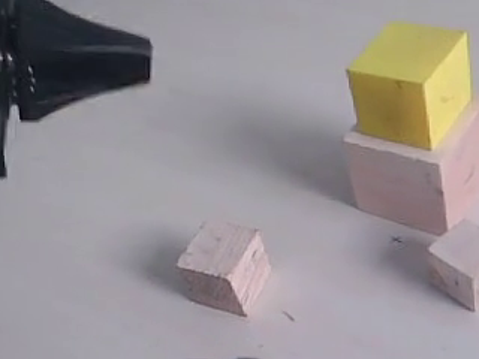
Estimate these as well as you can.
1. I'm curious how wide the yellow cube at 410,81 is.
approximately 0.091 metres
